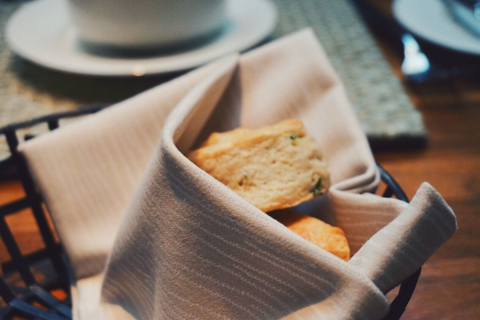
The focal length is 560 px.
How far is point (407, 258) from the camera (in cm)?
21.2
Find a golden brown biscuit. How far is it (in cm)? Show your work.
Position in the image: (266, 164)
Edge pixels: (190, 152), (329, 174)
Size in the image = sqrt((329 - 190)^2 + (174 - 152)^2) = 141 px
True size ≈ 6.3 cm
Depth = focal length * true size / size in the image = 560 * 6.3 / 141 = 25.0 cm
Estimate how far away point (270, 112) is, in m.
0.323
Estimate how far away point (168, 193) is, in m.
0.222
